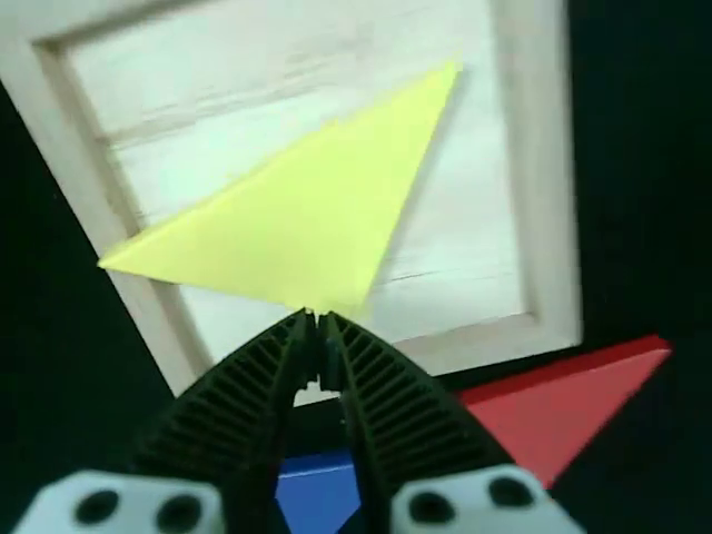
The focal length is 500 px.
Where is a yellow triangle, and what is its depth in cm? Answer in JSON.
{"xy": [295, 213], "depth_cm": 13.4}
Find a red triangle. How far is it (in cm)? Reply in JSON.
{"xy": [556, 405], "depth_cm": 16.1}
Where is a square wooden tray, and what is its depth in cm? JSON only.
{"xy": [545, 199], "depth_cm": 13.0}
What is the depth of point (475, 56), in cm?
11.7
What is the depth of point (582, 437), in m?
0.169
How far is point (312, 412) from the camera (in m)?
0.166
